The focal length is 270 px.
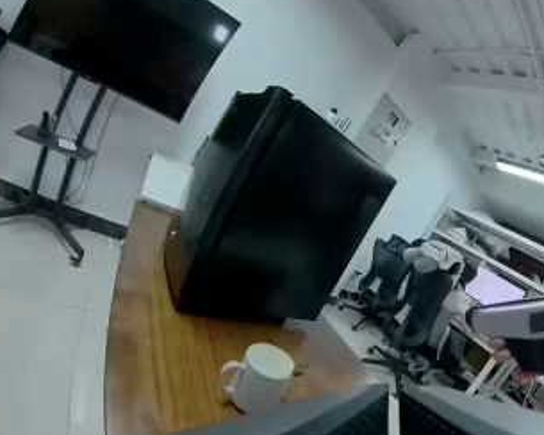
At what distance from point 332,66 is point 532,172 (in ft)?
7.538

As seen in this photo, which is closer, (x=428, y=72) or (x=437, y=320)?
(x=437, y=320)

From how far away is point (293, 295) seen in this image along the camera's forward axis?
67.4cm

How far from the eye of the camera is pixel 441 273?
1.535 m

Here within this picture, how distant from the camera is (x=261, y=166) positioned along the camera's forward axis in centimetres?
53.0

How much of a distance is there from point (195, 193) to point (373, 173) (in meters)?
0.433

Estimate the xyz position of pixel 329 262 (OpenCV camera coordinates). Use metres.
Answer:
(0.141, 0.115, 0.676)

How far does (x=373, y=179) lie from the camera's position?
0.631 meters

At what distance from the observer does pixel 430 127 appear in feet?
8.365

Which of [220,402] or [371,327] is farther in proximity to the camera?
[371,327]

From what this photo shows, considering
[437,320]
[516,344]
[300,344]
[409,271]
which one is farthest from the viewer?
[409,271]

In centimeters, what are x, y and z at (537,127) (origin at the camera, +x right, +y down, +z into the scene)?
(260.3, -110.0, 184.8)

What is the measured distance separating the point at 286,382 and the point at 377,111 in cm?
244.9

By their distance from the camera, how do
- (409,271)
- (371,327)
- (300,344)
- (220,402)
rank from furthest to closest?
(371,327) > (409,271) > (300,344) > (220,402)

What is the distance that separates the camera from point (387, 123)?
2367 mm

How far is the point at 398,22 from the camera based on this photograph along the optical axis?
7.354ft

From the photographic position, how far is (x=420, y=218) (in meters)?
3.089

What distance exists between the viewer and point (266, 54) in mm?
2019

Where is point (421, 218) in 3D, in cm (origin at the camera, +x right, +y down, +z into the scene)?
(188.6, -2.9, 309.6)

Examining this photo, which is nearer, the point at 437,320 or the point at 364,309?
the point at 437,320

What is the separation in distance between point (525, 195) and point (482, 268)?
1.800 meters

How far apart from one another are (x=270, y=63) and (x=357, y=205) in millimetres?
1830

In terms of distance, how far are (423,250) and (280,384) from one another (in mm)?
1660
